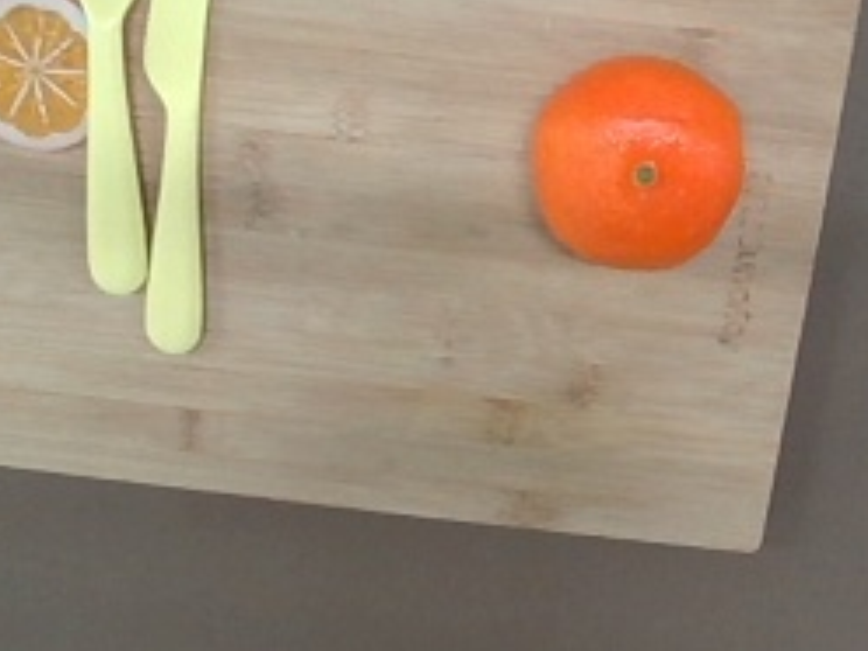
Could the gripper sweep through the whole left half of the photo and hit the orange at (635, 141)?
no
Sliding the orange at (635, 141) straight sideways out of the frame, which way is the shorter trip, left or right?
right
